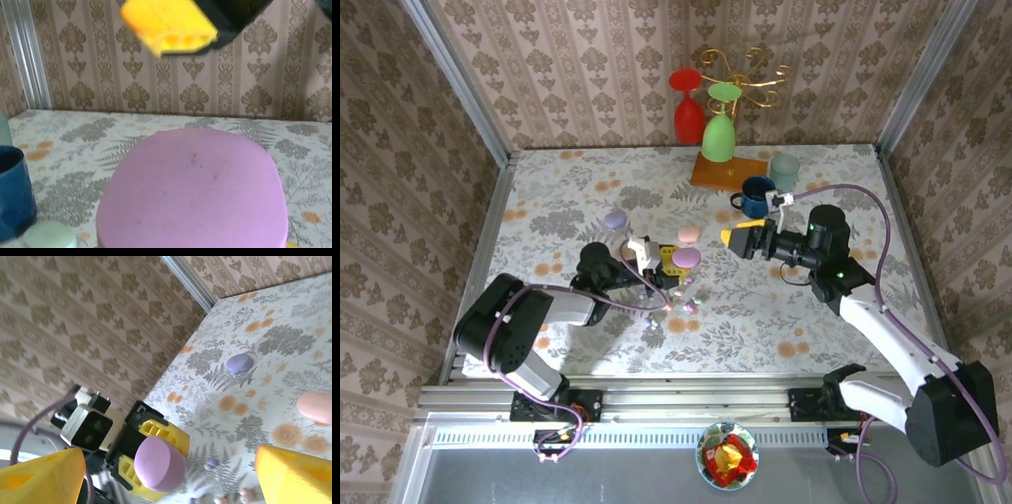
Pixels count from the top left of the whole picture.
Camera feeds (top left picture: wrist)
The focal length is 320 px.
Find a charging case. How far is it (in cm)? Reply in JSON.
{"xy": [193, 222], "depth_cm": 5.7}
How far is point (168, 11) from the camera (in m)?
0.183
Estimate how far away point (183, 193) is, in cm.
6.4
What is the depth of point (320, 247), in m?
0.336
